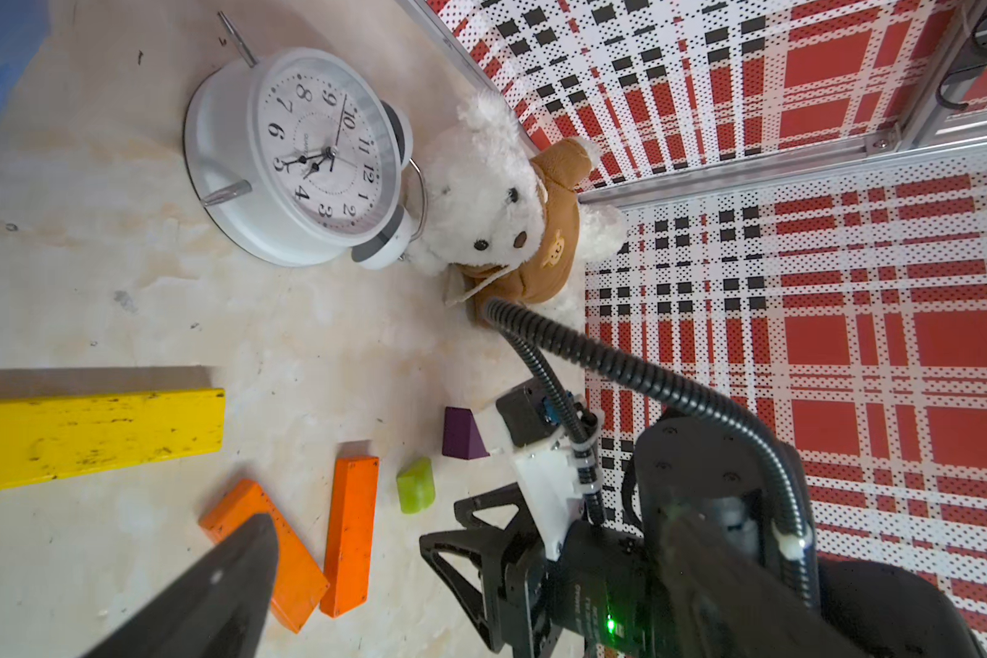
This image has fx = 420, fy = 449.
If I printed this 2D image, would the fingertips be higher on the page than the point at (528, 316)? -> no
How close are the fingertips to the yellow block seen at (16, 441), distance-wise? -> 175 mm
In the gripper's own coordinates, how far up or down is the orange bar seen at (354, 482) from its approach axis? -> down 143 mm
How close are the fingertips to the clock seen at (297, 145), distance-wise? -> 205 mm
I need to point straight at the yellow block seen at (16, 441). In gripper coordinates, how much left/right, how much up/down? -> left 165 mm and down 24 mm
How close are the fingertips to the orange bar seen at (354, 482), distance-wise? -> 213 mm
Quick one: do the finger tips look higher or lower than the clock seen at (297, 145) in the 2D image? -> lower
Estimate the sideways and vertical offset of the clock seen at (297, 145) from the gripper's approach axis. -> left 92 mm and up 56 mm
